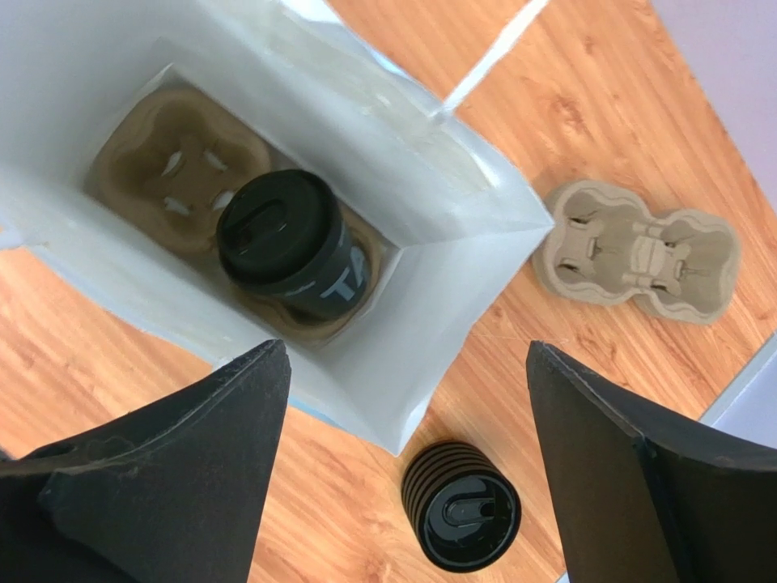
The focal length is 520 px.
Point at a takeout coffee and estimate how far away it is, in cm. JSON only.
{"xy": [286, 243], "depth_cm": 32.2}
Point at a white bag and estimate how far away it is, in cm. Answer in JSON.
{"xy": [46, 73], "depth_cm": 27.1}
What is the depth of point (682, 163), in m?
0.556
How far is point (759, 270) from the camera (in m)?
0.599
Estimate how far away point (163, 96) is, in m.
0.373
